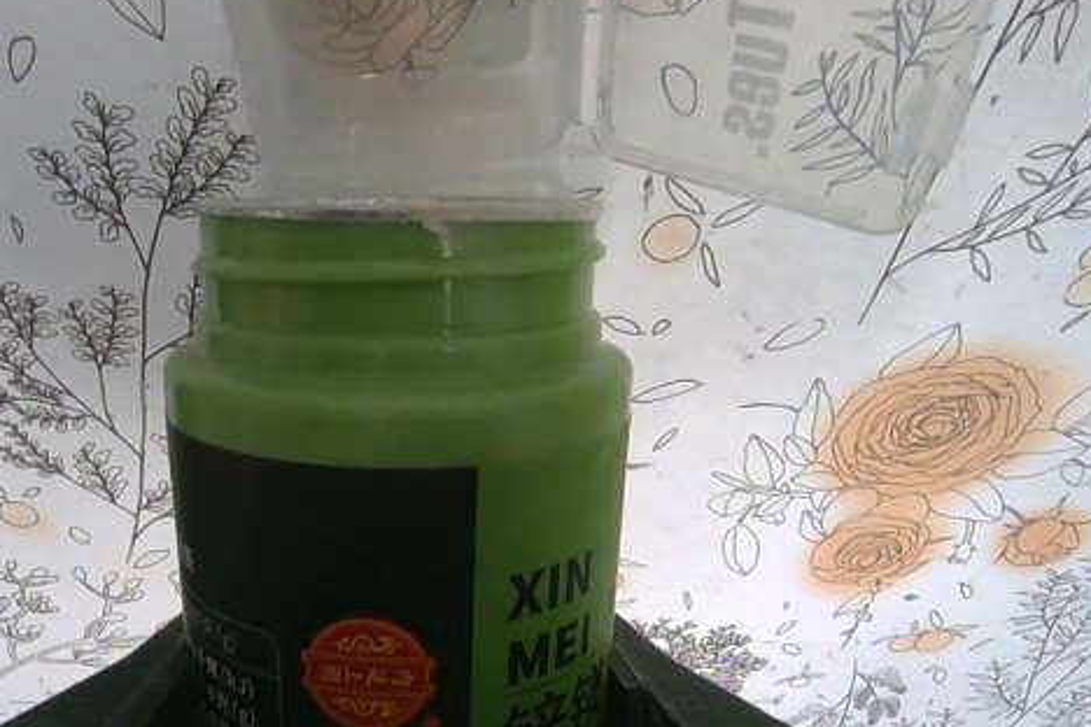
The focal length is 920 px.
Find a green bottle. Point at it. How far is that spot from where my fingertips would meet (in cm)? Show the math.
Where the fingertips would meet: at (402, 599), depth ≈ 14.9 cm
Green bottle: at (399, 683), depth ≈ 8.5 cm
Ahead = object depth - fingertip depth = 8.5 - 14.9 = -6.4 cm
Right of the fingertips ≈ 0.0 cm
Down from the fingertips ≈ 0.0 cm
Distance = sqrt(ahead^2 + right^2 + down^2) = sqrt((-6.4)^2 + 0.0^2 + 0.0^2) = 6.4 cm
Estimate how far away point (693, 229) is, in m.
0.148
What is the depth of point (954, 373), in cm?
17.1
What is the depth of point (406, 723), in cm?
8.6
